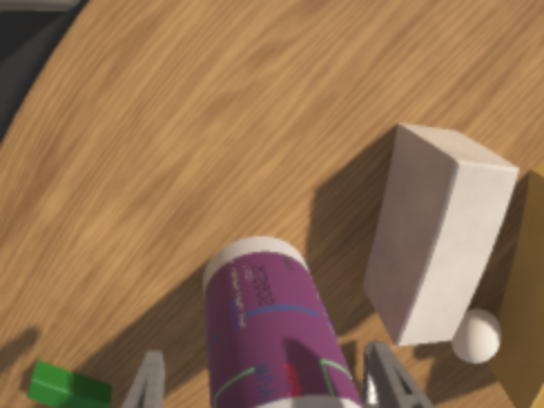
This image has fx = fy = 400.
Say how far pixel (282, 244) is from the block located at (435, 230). approximately 3.3 inches
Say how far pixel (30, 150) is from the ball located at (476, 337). approximately 11.6 inches
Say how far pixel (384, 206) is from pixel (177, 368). approximately 6.7 inches
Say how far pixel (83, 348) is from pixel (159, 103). approximately 6.6 inches
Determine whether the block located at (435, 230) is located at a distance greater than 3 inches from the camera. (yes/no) yes
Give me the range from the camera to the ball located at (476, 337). approximately 9.7 inches
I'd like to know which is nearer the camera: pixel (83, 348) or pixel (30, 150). pixel (30, 150)
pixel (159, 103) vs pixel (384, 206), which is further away pixel (384, 206)
